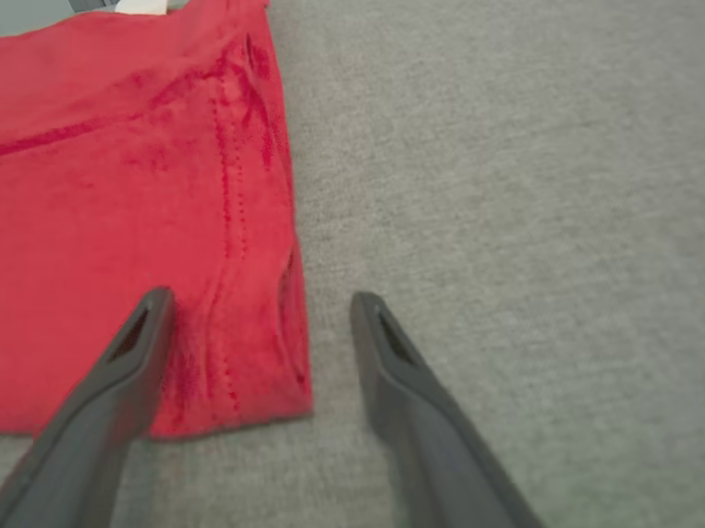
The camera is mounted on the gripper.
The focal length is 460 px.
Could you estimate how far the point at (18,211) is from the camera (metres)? 0.119 m
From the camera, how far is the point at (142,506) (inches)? 3.0 in
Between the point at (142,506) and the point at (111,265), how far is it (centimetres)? 5.9 cm
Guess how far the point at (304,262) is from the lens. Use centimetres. 11.2 cm
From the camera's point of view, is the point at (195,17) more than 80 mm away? Yes
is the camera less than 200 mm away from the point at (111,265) Yes
